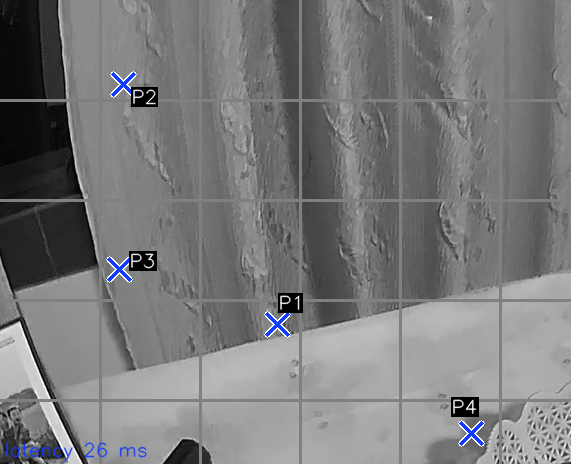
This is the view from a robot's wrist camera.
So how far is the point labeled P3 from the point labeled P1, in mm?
231 millimetres
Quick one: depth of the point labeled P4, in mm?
333 millimetres
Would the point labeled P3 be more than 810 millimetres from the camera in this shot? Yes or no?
No
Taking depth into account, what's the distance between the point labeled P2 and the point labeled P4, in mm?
583 millimetres
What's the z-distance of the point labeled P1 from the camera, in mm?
647 millimetres
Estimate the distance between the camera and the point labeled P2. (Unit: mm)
612 millimetres
